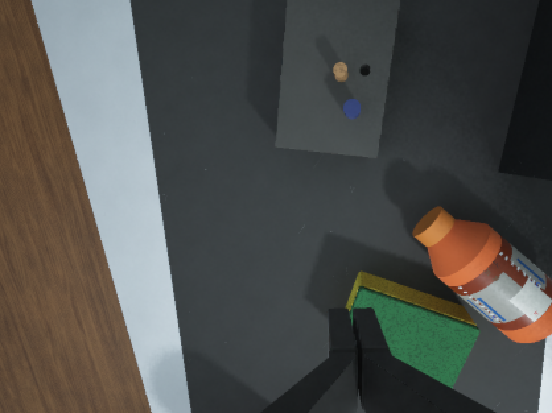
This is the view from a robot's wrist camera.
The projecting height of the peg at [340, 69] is 17 mm.
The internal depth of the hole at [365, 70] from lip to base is 11 mm.
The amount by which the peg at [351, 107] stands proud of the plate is 17 mm.
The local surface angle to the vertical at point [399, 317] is 90 deg.
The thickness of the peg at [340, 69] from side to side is 9 mm.
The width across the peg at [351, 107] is 12 mm.
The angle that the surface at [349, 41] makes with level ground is 0 deg.
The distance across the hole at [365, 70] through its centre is 8 mm.
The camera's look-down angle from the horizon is 73 deg.
